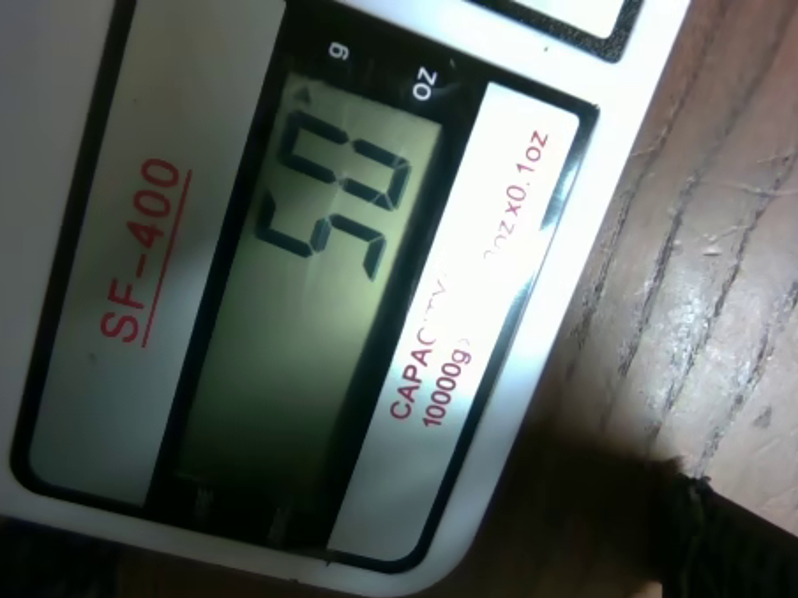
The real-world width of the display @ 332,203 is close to 0.019 m.
